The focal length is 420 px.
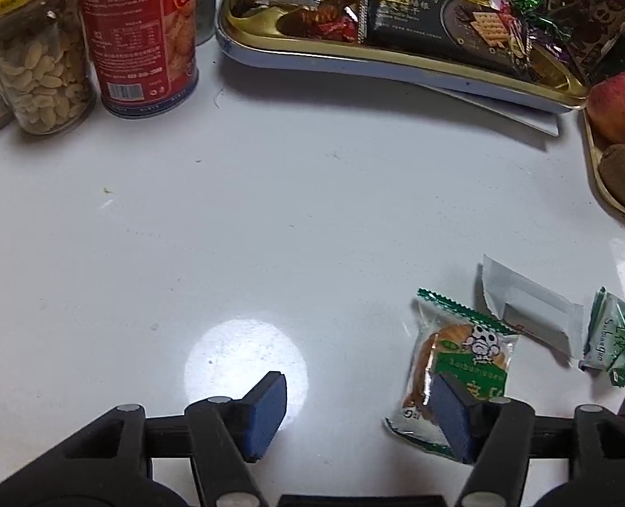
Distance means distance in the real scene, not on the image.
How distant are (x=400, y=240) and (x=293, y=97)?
0.131 m

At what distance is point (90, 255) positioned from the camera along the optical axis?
0.708 feet

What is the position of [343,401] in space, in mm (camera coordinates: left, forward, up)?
(-15, 200, -74)

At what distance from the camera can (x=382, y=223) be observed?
249mm

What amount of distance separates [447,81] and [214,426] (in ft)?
0.875

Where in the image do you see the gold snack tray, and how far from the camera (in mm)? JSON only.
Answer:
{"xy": [269, 25], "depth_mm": 240}

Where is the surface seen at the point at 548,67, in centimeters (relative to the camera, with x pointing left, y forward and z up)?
(-18.1, 26.9, 15.3)

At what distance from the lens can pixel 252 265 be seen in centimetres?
22.7

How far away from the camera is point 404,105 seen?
298 millimetres

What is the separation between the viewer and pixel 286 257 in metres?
0.231

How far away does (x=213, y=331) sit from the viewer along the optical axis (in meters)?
0.207

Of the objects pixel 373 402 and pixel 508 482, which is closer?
pixel 508 482

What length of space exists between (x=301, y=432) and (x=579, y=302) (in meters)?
0.206

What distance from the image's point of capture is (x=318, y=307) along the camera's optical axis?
22.0cm

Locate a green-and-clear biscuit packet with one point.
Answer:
(463,350)

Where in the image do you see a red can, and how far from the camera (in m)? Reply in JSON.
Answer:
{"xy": [135, 14], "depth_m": 0.189}

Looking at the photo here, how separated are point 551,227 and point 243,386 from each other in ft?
0.782

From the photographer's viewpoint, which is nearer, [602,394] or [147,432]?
[147,432]

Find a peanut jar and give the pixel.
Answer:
(32, 47)

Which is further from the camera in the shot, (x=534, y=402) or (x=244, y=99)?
(x=244, y=99)

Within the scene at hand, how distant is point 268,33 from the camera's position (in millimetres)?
240
